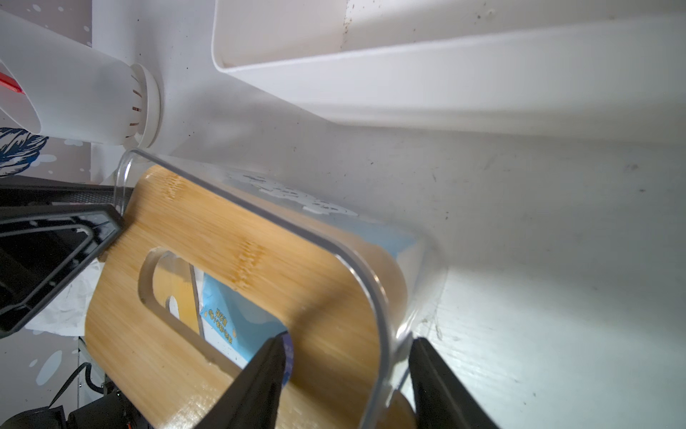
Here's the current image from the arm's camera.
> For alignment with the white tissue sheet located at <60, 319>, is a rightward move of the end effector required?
no
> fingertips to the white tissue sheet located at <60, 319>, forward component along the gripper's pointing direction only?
about 119 mm
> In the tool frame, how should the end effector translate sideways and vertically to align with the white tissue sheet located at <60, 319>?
left: 308 mm, then down: 125 mm
